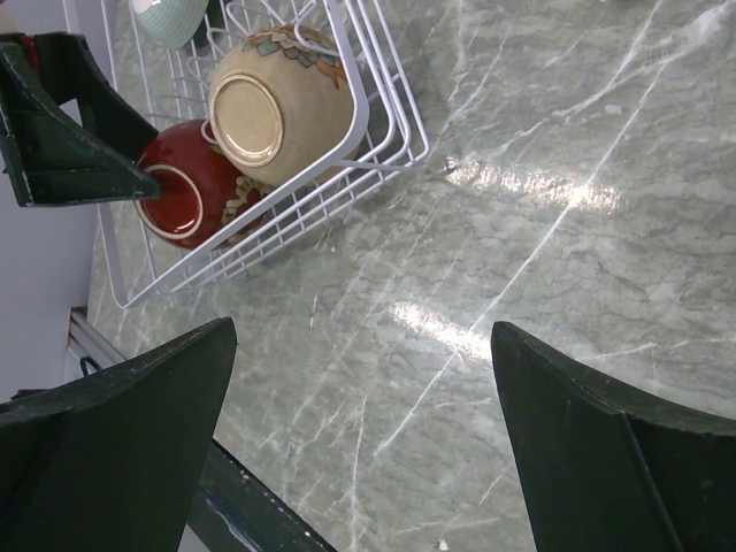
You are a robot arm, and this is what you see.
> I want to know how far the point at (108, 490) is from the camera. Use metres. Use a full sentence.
The point at (108, 490) lies at roughly 0.082 metres from the camera.
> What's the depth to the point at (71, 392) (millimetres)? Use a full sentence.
The point at (71, 392) is at a depth of 85 millimetres.
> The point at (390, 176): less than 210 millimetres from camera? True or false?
False.
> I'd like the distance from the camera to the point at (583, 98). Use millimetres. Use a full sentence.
The point at (583, 98) appears at a camera distance of 266 millimetres.
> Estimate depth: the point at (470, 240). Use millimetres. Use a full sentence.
The depth of the point at (470, 240) is 312 millimetres.
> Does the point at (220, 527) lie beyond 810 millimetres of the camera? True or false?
False.
